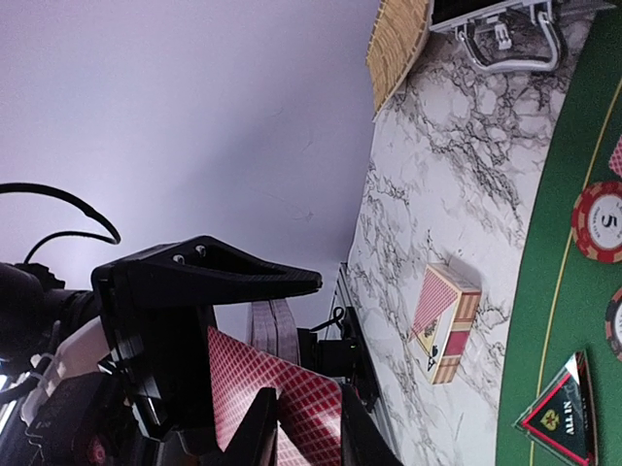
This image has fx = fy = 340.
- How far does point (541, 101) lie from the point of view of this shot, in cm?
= 16.9
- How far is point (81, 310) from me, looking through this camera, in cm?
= 15.8
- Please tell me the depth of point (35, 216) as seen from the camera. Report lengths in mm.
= 574
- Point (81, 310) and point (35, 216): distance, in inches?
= 24.7
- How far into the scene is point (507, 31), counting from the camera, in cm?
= 16.6
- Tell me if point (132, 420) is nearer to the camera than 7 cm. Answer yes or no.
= no
